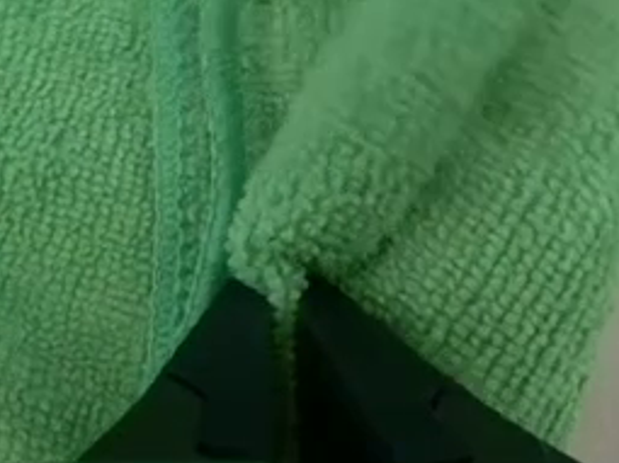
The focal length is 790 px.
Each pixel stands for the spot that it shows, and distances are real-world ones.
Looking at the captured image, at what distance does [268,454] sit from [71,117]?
7.6 cm

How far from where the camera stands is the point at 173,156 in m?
0.120

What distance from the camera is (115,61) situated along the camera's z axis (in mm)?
123

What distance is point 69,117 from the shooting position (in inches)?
4.76

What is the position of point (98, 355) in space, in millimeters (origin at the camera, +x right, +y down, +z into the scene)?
(-32, 18, 116)

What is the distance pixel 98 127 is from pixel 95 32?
16 mm

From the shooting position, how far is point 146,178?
0.395 feet

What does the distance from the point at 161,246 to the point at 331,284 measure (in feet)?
0.097

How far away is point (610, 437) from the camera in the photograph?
0.389 ft

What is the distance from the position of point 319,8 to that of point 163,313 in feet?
0.177

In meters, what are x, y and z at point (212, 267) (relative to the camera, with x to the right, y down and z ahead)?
(-0.015, 0.005, 0.116)

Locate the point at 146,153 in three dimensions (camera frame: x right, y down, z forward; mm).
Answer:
(-26, -12, 121)

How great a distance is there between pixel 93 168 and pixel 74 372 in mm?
31

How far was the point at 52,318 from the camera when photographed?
11.6 cm

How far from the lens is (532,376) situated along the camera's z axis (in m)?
0.107

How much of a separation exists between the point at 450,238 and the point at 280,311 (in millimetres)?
27

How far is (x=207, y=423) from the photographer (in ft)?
0.218

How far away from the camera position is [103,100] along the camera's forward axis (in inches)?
4.80
